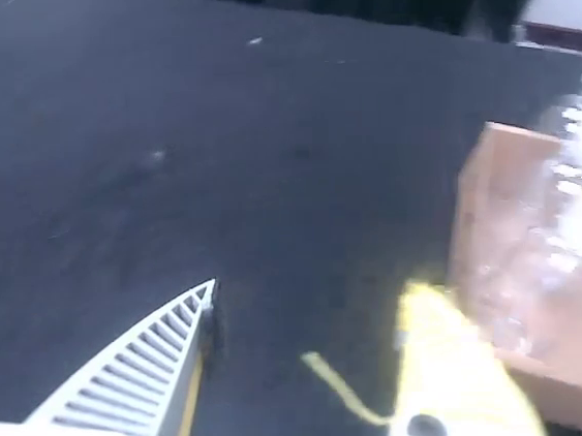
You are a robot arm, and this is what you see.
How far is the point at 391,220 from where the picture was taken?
Approx. 12.8 inches
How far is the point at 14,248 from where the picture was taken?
Approx. 12.1 inches
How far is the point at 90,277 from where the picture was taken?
Approx. 11.6 inches
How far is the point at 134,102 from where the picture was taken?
Approx. 15.7 inches
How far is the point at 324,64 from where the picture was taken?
Approx. 16.9 inches
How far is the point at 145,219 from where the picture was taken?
Approx. 12.7 inches
